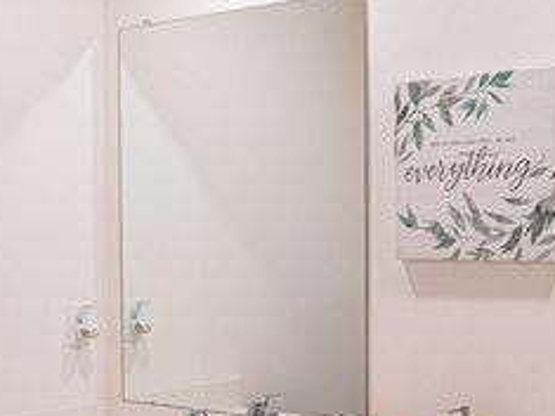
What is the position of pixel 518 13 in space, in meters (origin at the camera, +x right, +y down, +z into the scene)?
(0.53, -0.43, 2.16)

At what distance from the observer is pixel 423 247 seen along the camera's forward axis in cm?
228

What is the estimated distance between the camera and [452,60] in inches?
89.4

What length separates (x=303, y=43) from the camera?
8.39ft

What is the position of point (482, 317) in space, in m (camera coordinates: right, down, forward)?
(0.47, 0.25, 2.20)

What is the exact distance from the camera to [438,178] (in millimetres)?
2262

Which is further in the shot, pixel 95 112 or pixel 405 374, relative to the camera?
pixel 95 112

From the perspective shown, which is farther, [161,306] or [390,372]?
[161,306]

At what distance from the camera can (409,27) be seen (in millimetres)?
2355

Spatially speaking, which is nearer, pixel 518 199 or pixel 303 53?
pixel 518 199

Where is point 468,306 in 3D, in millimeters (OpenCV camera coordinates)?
(437, 223, 2227)

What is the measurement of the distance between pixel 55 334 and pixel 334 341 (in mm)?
849

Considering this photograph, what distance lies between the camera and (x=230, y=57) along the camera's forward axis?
2.73m

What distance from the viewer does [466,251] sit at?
7.24 feet

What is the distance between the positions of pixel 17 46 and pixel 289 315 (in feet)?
3.38

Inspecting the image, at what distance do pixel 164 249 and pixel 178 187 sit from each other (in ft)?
0.59

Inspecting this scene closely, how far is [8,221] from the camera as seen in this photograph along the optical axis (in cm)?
274

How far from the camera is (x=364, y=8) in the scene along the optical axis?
2434mm

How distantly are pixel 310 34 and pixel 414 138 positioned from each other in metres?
0.43

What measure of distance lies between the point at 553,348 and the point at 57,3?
1.69 metres

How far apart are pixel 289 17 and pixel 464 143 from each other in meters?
0.63
